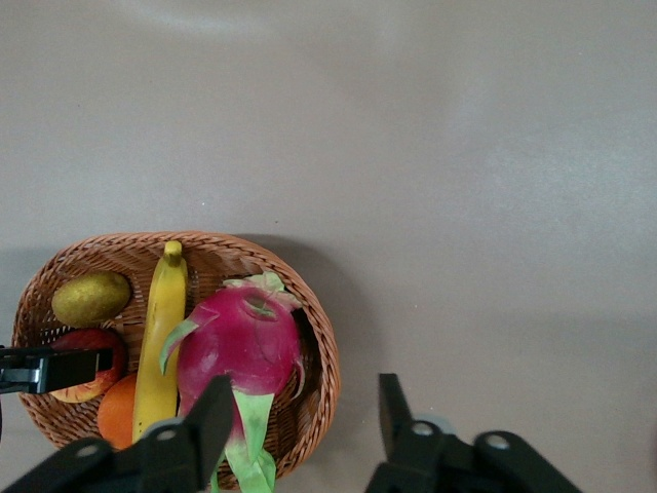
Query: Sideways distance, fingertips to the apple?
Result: Roughly 0.240 m left for the apple.
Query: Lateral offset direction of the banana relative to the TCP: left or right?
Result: Confirmed: left.
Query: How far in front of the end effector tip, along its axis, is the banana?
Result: Something like 0.181 m.
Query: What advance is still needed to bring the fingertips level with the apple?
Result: Around 0.236 m to go.
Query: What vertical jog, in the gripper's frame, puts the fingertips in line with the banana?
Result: I'd say 0.091 m down.
